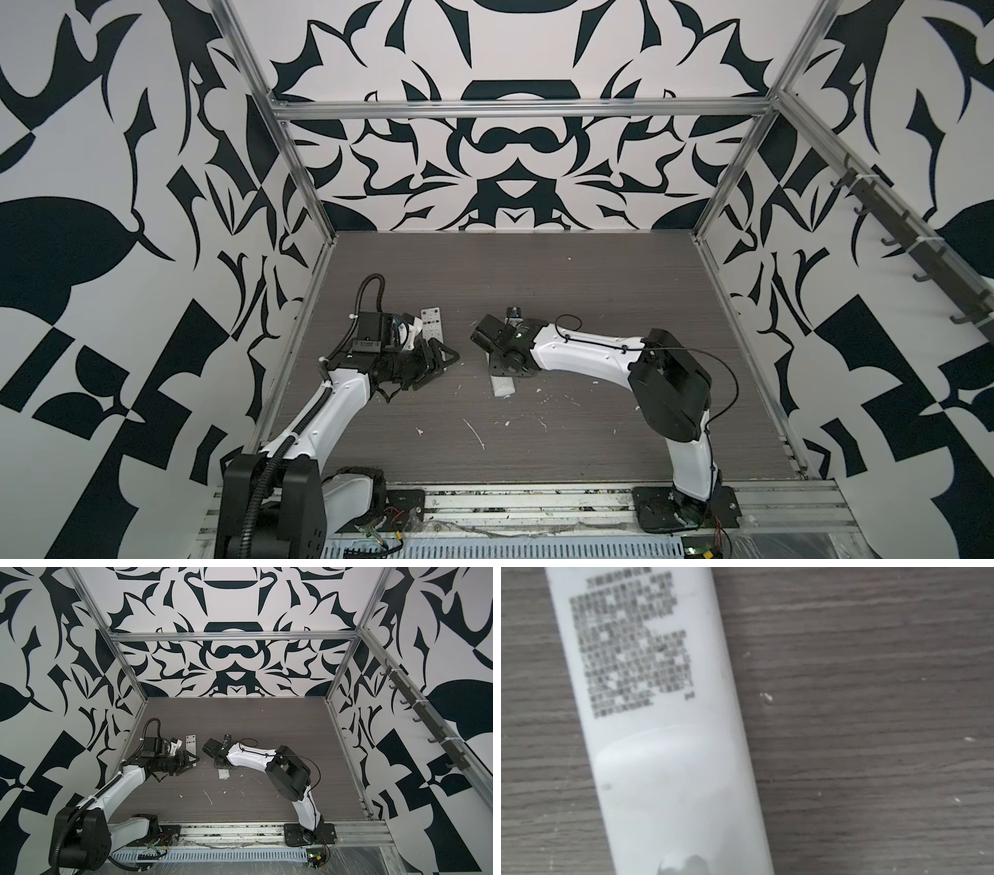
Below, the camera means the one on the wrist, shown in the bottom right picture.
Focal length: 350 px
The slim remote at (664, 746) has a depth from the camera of 108 mm.
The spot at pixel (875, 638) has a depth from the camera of 117 mm.
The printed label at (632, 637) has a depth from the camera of 108 mm.
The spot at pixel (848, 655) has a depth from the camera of 118 mm.
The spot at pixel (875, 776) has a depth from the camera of 118 mm.
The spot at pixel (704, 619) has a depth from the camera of 106 mm.
